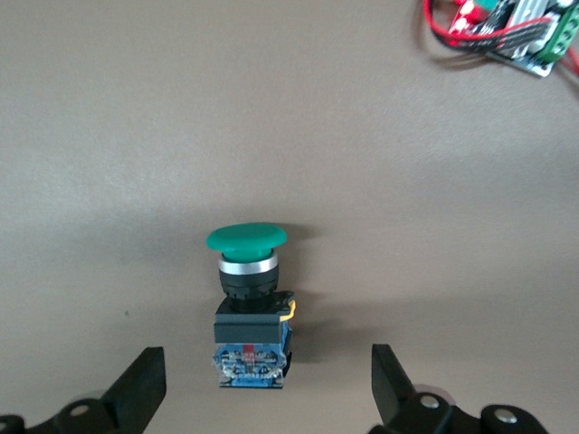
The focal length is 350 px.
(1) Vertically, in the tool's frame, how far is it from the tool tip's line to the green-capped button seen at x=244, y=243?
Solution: 5.2 centimeters up.
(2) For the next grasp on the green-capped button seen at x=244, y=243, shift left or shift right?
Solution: Left.
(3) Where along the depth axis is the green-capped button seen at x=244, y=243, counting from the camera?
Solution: About 16.1 centimeters.
